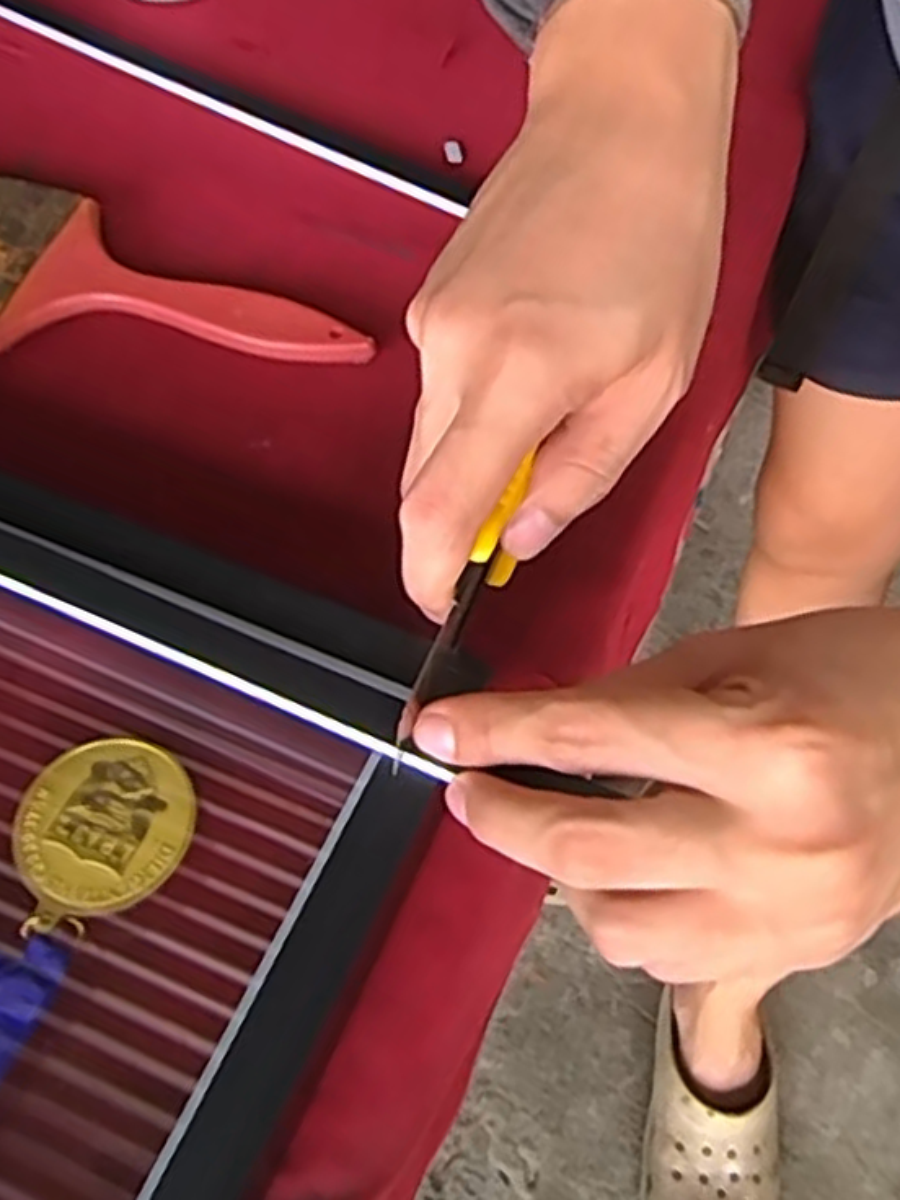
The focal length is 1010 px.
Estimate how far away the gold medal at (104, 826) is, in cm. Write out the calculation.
Endpoints: (82, 744), (81, 934)
True span ~ 5.3 cm
Apparent span = sqrt((82 - 81)**2 + (934 - 744)**2) = 190 px
Distance from the camera = focal length * true span / apparent span = 1010 * 5.3 / 190 = 28.2 cm
